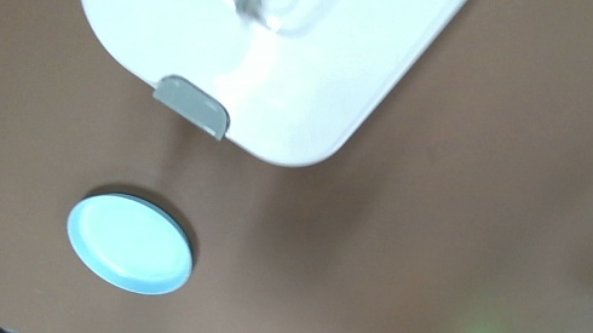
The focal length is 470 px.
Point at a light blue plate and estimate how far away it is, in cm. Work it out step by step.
Position in the image: (133, 246)
Edge pixels: (70, 213), (190, 273)
Apparent size = √((190 - 70)² + (273 - 213)²) = 134 px
Physical size ≈ 19.2 cm
Distance from the camera = focal length · physical size / apparent size = 470 · 19.2 / 134 = 67.3 cm
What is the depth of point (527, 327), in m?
0.72
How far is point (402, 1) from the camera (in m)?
0.33
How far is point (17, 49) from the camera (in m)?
0.54
